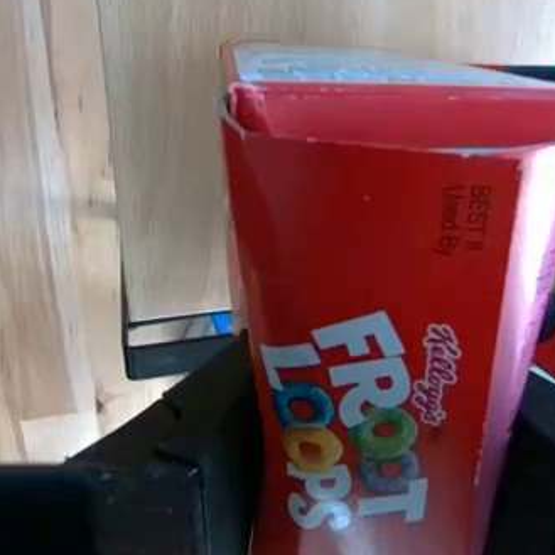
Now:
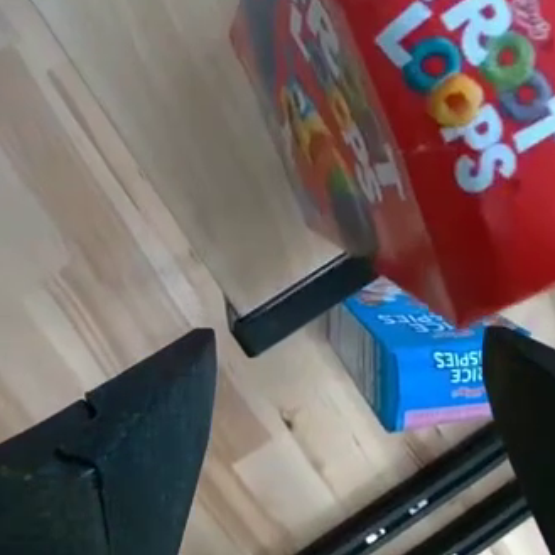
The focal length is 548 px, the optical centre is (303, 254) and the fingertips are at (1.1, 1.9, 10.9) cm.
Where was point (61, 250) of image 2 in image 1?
out of view
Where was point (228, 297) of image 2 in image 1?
[127, 295]
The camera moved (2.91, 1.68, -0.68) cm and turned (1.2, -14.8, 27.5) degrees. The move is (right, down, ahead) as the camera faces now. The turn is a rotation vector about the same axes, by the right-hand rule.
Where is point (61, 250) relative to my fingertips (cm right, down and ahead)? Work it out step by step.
Same point in image 1: out of view, so can't triangulate
Depth by eye ≈ 32.4 cm
Right of the camera = (x - centre x) · depth / focal length = (61 - 303) · 32.4 / 548 = -14.3 cm
Down from the camera = (y - centre y) · depth / focal length = (250 - 254) · 32.4 / 548 = -0.2 cm
Offset = (right, down, depth) - fingertips = (-14.3, -0.2, 32.4) - (1.1, 1.9, 10.9) = (-15.4, -2.1, 21.5) cm
Between the fingers? no
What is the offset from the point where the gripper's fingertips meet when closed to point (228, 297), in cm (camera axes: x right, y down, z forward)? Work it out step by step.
Same point in image 1: (127, 295)
Lens distortion: small
Without the rotation = (127, 295) rotated by (-1.2, 14.8, -27.5) degrees = (308, 345)
Parallax in x = 308 - 228 = 80 px
Pixels from centre = 308 - 303 = 5 px
Depth = (focal length · move right - pixels from centre · move ahead) / parallax = (548 · 2.91 - 5 · (-0.68)) / 80 = (1594.68 - (-3.4)) / 80 = 1598.08 / 80 = 20.0 cm
Right of the camera = (x - centre x) · depth / focal length = (228 - 303) · 20.0 / 548 = -2.7 cm
Down from the camera = (y - centre y) · depth / focal length = (297 - 254) · 20.0 / 548 = 1.6 cm
Offset = (right, down, depth) - fingertips = (-2.7, 1.6, 20.0) - (1.1, 1.9, 10.9) = (-3.8, -0.3, 9.1) cm
Between the fingers? no
